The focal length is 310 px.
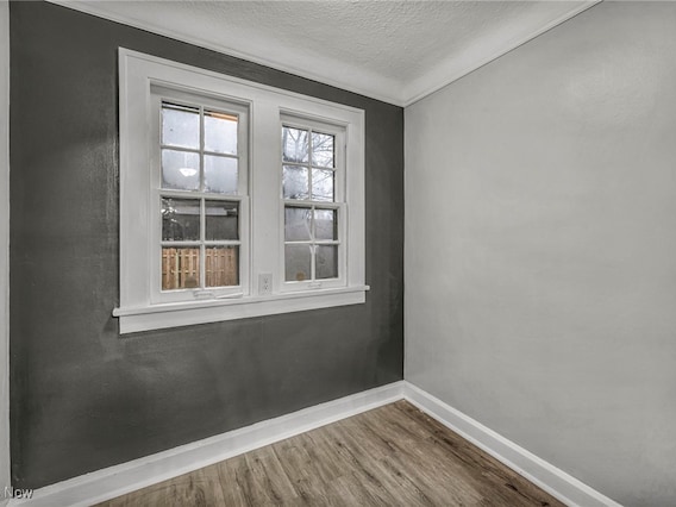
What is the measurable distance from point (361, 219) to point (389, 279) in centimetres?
59

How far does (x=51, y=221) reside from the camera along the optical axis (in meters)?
1.66

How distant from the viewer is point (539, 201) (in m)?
1.75

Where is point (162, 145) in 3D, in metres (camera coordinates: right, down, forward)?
(-1.07, -0.66, 1.95)

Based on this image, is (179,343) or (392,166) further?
(392,166)

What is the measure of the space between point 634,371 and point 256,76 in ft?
8.81

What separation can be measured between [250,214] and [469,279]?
5.18ft

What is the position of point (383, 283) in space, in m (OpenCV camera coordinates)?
(0.40, 0.26, 2.72)

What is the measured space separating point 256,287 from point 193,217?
23.9 inches

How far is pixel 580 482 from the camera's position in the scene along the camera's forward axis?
1569 millimetres

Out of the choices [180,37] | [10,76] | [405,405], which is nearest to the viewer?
[10,76]

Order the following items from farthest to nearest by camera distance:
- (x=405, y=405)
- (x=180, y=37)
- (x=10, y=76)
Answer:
(x=405, y=405) → (x=180, y=37) → (x=10, y=76)

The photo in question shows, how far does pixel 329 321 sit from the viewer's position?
2452mm

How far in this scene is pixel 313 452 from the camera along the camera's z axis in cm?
207

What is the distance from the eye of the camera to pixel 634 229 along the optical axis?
1371 millimetres

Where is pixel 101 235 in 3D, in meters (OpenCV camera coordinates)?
(-1.29, -0.10, 1.76)

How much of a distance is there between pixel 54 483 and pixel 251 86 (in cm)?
251

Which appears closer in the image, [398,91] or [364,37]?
[364,37]

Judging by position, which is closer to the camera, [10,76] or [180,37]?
[10,76]

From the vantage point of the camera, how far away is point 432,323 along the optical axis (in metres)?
2.49

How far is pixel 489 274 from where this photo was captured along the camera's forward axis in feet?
6.68

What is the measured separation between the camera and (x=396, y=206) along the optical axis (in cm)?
276

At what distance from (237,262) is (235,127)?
0.92 m
